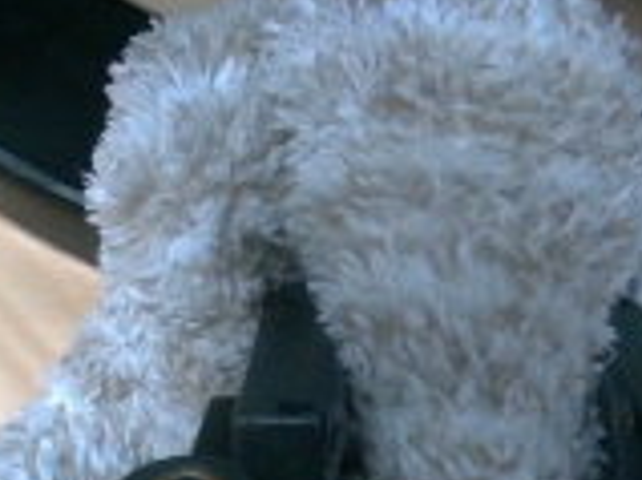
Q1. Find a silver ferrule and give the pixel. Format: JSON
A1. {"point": null}

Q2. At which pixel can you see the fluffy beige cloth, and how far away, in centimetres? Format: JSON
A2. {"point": [474, 135], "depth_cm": 9.3}

